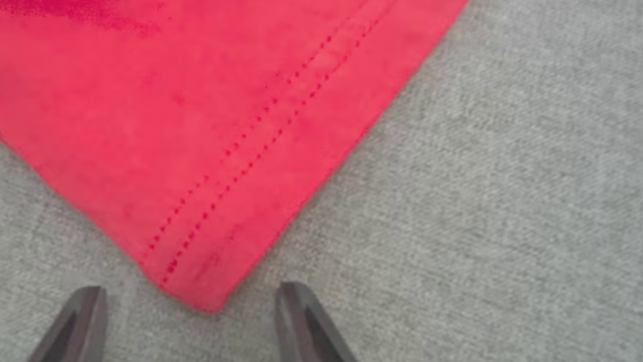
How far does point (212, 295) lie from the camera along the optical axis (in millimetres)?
104

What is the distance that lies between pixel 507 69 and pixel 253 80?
57 mm

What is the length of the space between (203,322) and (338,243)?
0.104ft

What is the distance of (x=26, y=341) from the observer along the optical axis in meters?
0.095

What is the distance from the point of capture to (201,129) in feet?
0.383

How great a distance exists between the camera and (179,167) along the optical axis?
11.2cm

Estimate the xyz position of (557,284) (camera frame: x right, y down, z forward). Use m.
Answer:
(0.046, 0.021, 0.118)

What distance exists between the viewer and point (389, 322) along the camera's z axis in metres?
0.108

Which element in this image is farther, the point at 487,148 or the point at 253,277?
the point at 487,148

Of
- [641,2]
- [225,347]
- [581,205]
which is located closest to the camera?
[225,347]

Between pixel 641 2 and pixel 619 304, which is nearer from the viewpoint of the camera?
pixel 619 304

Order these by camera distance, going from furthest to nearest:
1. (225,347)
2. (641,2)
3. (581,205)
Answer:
(641,2)
(581,205)
(225,347)

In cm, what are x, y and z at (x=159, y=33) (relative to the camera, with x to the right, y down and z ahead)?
(-3.7, -3.3, 12.8)

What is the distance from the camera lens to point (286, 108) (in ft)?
0.399

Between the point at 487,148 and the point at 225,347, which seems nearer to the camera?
the point at 225,347

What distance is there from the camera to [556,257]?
4.73 inches

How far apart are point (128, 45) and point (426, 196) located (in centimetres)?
7.3

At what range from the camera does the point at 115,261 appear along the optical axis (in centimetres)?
10.5

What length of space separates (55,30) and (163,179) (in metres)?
0.047

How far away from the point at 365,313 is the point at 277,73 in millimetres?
54

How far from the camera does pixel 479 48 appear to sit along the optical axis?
0.141 meters

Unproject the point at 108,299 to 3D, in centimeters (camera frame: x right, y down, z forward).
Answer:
(-4.2, 2.2, 10.2)
